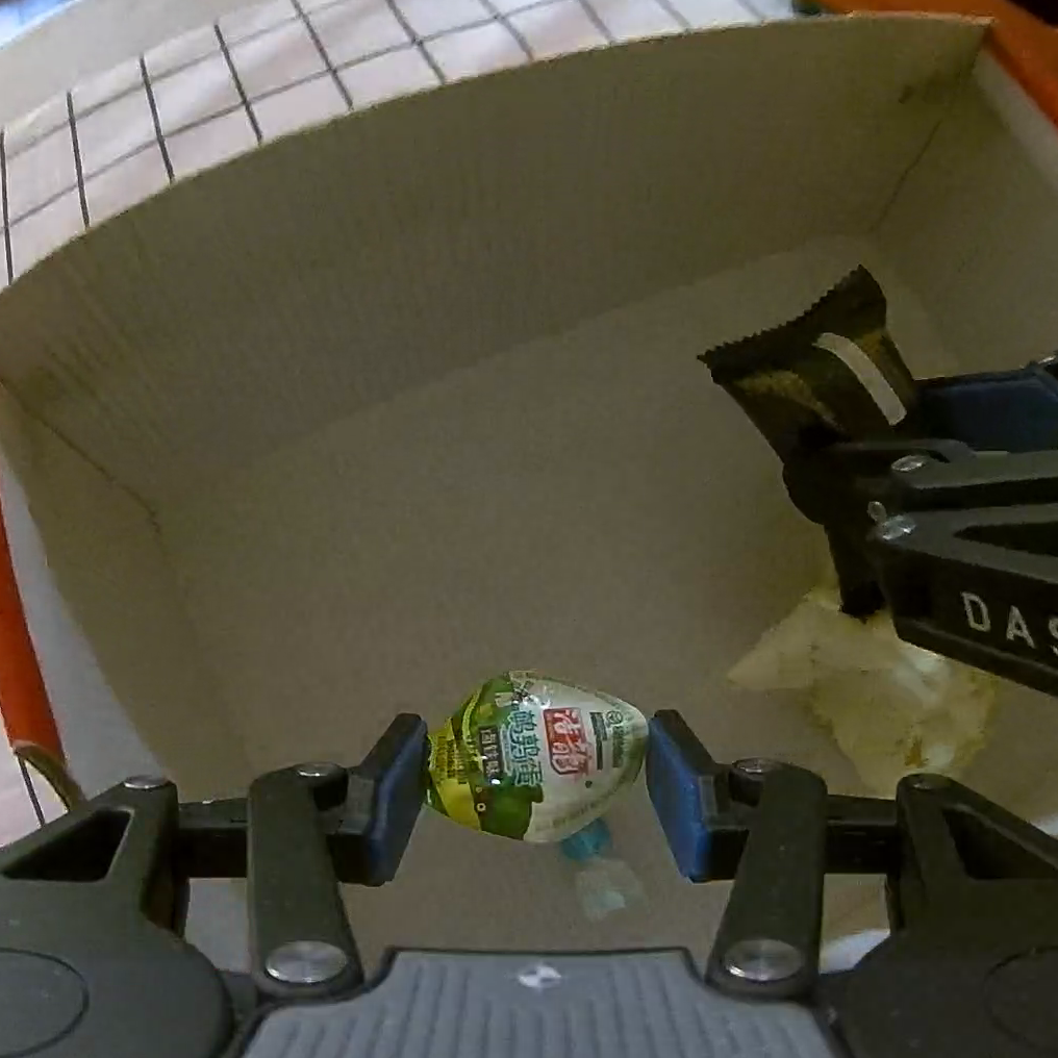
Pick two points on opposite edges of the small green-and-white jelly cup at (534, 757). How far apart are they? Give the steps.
Real size ≈ 3.1 cm
Endpoints: (512, 838), (557, 680)
Apparent size = √((557 - 512)² + (838 - 680)²) = 164 px
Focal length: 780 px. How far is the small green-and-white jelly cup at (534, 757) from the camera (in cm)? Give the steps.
Depth = focal length × real size / apparent size = 780 × 3.1 / 164 = 14.7 cm
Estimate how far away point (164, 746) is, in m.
0.154
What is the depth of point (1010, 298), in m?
0.201
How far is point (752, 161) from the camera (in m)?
0.191
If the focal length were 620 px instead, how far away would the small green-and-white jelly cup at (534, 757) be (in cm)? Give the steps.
Depth = focal length × real size / apparent size = 620 × 3.1 / 164 = 11.7 cm
